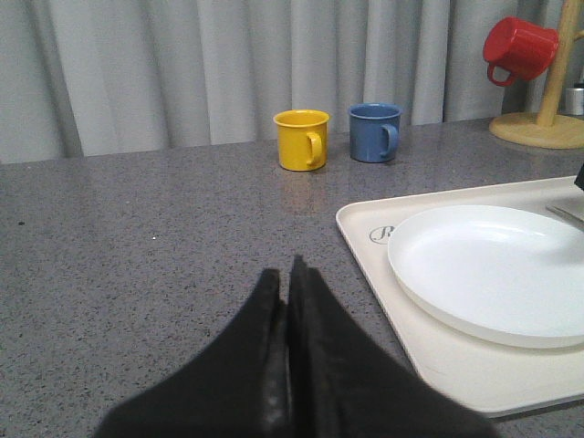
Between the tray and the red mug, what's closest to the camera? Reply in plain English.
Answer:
The tray is nearer.
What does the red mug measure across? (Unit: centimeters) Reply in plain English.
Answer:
I'd estimate 9.7 cm.
